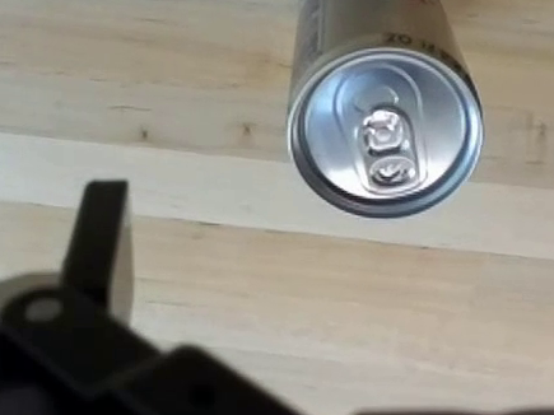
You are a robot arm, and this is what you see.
Check if the spot at pixel (283, 191) is closer to camera than the slim drink can near (383, 78). True or false? False
How far does the camera sit from the spot at pixel (358, 289)? Reply in plain English. The distance between the camera and the spot at pixel (358, 289) comes out to 0.438 metres.
Of the two, the spot at pixel (553, 267) and the spot at pixel (352, 155), which one is farther back? Reply in plain English. Between the spot at pixel (553, 267) and the spot at pixel (352, 155), the object deeper in the scene is the spot at pixel (553, 267).
Q: distance between the spot at pixel (283, 191) and the spot at pixel (553, 267)? Reply in plain English. Measured in 3D, the distance from the spot at pixel (283, 191) to the spot at pixel (553, 267) is 0.123 metres.
How far back from the lens is the spot at pixel (524, 327)? Reply in plain English. The spot at pixel (524, 327) lies at roughly 0.442 metres from the camera.
how far away is the spot at pixel (157, 214) from the camera in this shot
Reply in plain English. Seen from the camera, the spot at pixel (157, 214) lies at a depth of 0.425 metres.
Estimate the real-world distance between the spot at pixel (524, 327) and the slim drink can near (383, 78). Reply in plain English. The real-world distance between the spot at pixel (524, 327) and the slim drink can near (383, 78) is approximately 0.228 metres.
